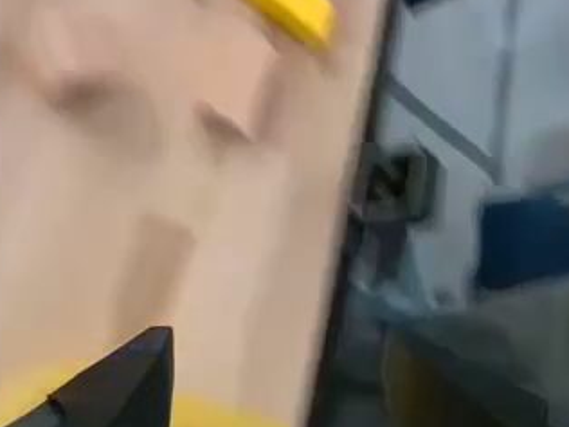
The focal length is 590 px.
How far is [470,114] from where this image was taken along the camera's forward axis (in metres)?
2.096

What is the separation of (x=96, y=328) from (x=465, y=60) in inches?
82.02

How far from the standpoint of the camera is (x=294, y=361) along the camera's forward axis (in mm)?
341

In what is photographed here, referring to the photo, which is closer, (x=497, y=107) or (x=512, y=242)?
(x=512, y=242)

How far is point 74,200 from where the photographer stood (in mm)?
267

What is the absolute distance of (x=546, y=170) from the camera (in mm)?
2420

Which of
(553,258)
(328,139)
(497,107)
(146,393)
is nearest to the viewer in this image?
(146,393)

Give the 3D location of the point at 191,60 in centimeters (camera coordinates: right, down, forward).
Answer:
(-5.2, -8.4, 32.5)

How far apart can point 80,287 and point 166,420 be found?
0.610ft

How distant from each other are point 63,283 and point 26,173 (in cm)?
5.2

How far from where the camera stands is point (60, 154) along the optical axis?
26.6cm

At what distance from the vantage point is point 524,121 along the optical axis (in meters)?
2.355

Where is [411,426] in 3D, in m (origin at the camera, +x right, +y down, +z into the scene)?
(0.020, 0.034, 0.093)

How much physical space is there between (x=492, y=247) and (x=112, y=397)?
1.125 metres

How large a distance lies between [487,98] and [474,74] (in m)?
0.101

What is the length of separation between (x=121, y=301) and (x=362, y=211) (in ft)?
0.600

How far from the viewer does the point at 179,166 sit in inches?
12.17

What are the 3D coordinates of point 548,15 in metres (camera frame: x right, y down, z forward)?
(1.113, -0.836, 2.632)

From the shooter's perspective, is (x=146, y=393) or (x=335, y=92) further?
(x=335, y=92)

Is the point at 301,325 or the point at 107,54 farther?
the point at 301,325

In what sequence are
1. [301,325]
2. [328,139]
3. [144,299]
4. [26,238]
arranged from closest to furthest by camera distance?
[26,238]
[144,299]
[301,325]
[328,139]

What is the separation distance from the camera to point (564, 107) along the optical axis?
2605 mm

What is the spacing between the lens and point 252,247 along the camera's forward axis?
13.17 inches
